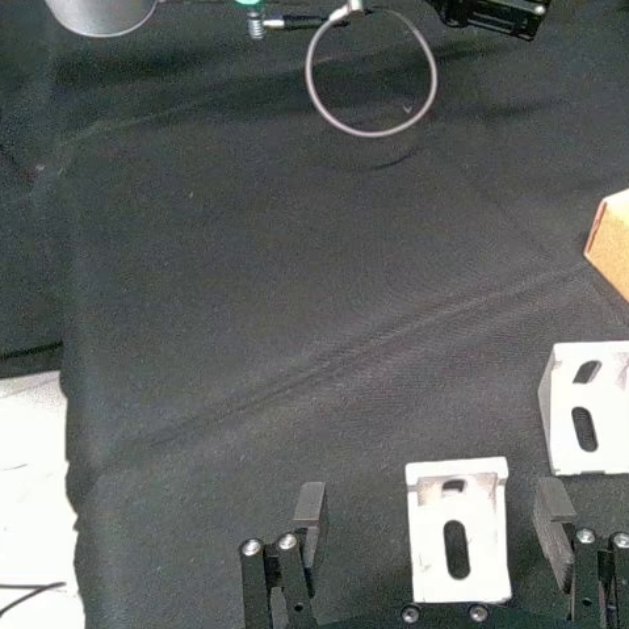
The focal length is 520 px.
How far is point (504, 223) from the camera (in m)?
0.310
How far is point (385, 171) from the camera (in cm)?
34.2
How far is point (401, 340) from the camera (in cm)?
26.1
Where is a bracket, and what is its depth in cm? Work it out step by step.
Pixel: (586, 389)
Endpoints: (590, 343), (590, 472)
Apparent span = 472 - 343 = 129 px
Actual span ≈ 5.4 cm
Distance from the camera = focal length · actual span / apparent span = 520 · 5.4 / 129 = 21.8 cm
